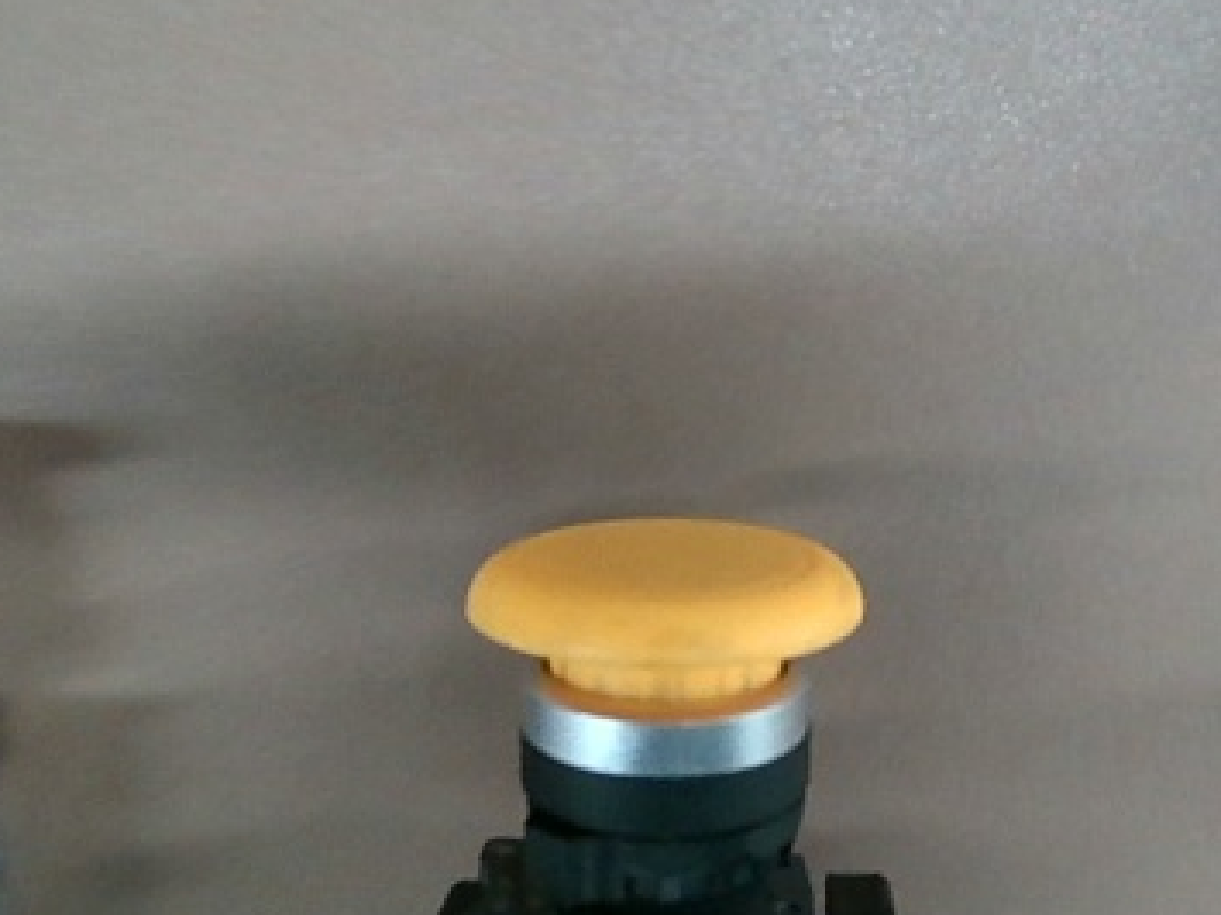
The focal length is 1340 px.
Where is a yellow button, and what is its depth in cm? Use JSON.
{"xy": [644, 610], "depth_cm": 12.6}
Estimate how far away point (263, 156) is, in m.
0.163
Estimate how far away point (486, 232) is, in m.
0.165
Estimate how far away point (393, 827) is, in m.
0.180
